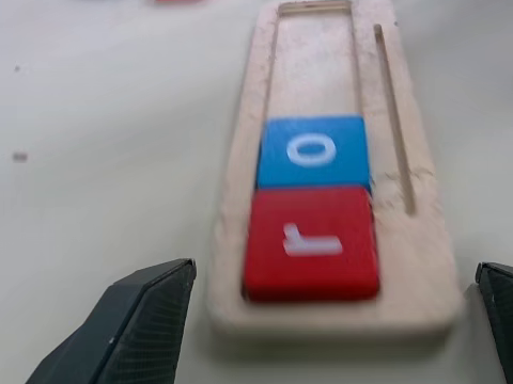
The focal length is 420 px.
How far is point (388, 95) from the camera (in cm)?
13.3
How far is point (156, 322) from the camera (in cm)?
7.6
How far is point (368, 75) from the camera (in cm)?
14.0
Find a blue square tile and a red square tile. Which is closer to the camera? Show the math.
Blue square tile: at (306, 152), depth: about 11.1 cm
Red square tile: at (311, 251), depth: about 9.0 cm
Comparison: 9.0 < 11.1
Answer: red square tile
